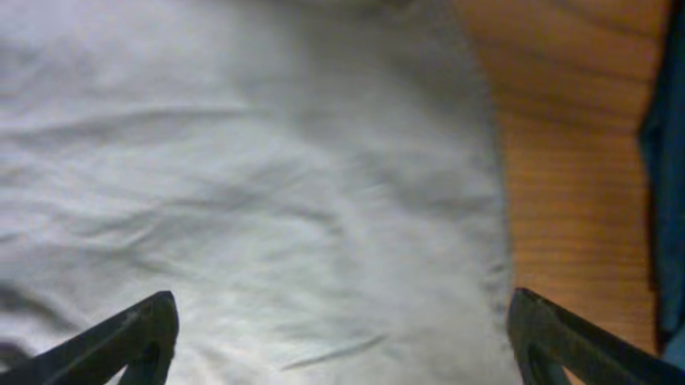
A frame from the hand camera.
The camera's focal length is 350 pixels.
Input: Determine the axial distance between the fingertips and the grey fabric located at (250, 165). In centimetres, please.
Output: 9.9 centimetres
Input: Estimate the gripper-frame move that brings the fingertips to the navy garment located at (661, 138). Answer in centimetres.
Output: Right by 16.6 centimetres, up by 2.2 centimetres, forward by 10.3 centimetres
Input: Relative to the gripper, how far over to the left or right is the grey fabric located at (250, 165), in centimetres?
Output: Left by 4.7 centimetres
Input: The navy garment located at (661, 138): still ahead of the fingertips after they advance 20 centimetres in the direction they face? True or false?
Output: False
